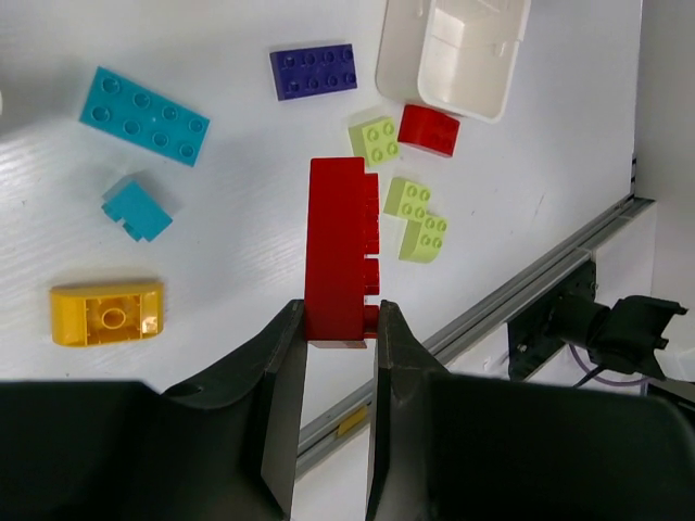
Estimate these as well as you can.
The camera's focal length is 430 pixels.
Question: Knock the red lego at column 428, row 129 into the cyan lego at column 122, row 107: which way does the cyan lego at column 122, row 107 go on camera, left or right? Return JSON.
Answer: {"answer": "left"}

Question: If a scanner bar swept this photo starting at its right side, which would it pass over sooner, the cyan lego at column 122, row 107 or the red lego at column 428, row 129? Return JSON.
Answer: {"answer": "the red lego"}

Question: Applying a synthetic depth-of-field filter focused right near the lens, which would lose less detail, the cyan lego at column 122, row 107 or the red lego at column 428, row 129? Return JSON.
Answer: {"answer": "the cyan lego"}

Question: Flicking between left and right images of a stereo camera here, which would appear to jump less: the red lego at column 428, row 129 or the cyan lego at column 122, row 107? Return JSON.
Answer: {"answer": "the red lego"}

